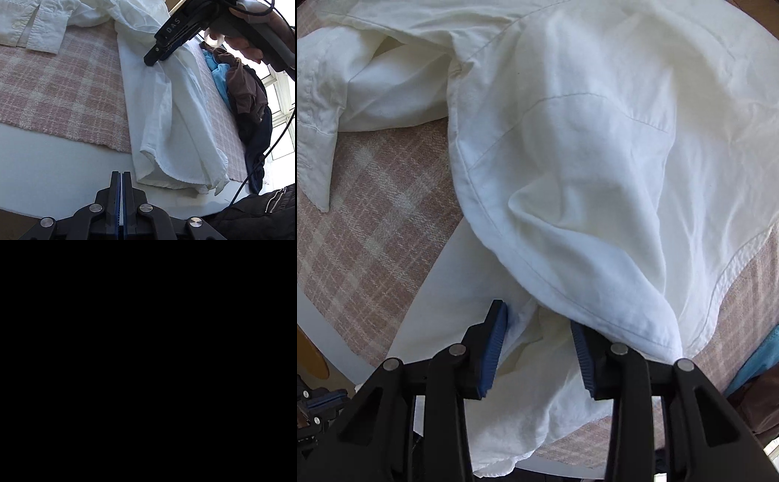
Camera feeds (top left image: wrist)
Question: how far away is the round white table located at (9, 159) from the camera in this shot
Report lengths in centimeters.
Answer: Its depth is about 8.8 cm.

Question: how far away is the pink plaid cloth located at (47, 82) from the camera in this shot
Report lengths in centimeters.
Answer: Its depth is about 13.7 cm.

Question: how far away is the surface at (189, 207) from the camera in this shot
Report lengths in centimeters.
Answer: Its depth is about 19.8 cm.

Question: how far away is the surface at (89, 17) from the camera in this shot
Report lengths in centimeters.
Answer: Its depth is about 19.7 cm.

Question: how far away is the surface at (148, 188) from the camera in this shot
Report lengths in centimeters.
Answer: Its depth is about 16.7 cm.

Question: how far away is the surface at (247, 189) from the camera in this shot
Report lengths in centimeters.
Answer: Its depth is about 40.5 cm.

